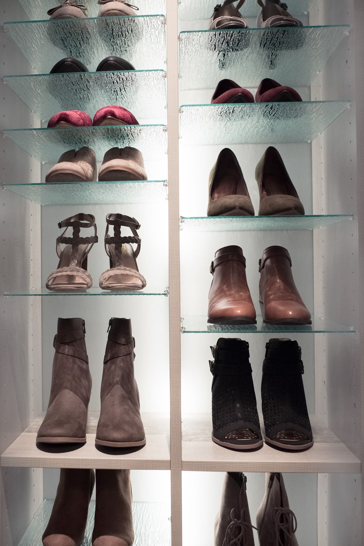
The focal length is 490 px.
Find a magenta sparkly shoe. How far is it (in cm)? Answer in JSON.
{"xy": [70, 119], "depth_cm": 89.1}
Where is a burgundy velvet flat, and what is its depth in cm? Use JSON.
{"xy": [275, 92], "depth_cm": 87.3}
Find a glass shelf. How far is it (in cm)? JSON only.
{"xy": [261, 326], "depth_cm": 87.1}
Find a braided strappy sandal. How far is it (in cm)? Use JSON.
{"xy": [73, 255], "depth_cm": 94.6}
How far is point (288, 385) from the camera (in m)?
0.886
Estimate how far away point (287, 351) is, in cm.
89.8
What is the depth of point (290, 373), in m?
0.891
